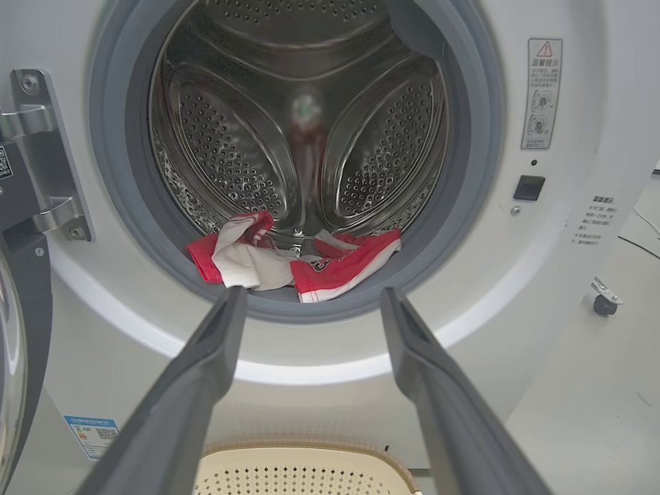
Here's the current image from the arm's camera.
- distance from camera to point (x=27, y=277): 23.3 centimeters.
- camera depth of point (x=502, y=99): 23.7 centimeters.
- far object point (x=514, y=233) vs point (x=62, y=21): Point (x=514, y=233).
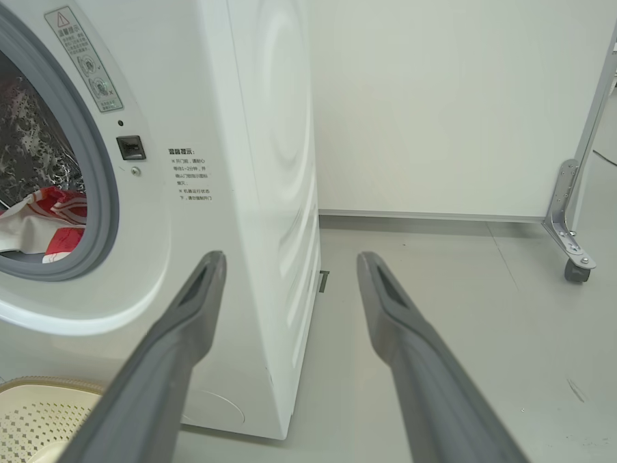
- distance from camera to the white wall panel at (x=442, y=101): 79.2 centimeters.
- camera depth of point (x=119, y=123): 27.2 centimeters.
- far object point (x=472, y=199) vs point (x=326, y=218): Point (x=326, y=218).
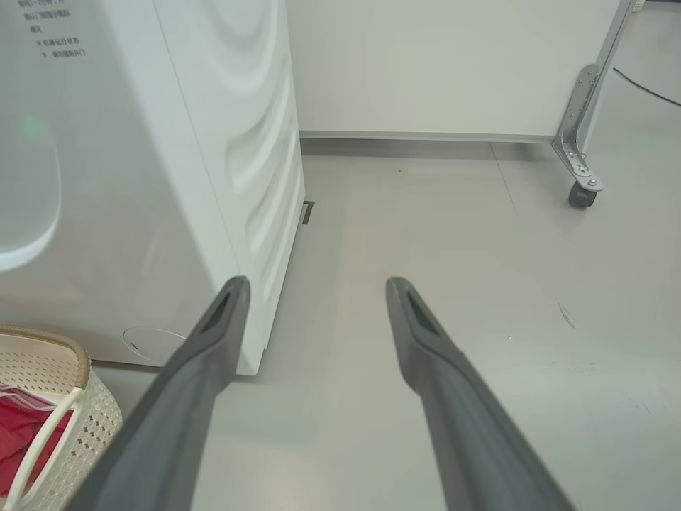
- distance from camera to point (x=318, y=480): 39.3 centimeters.
- camera depth of the caster at (x=580, y=192): 74.8 centimeters.
- far object point (x=18, y=91) vs point (x=13, y=221): Point (x=13, y=221).
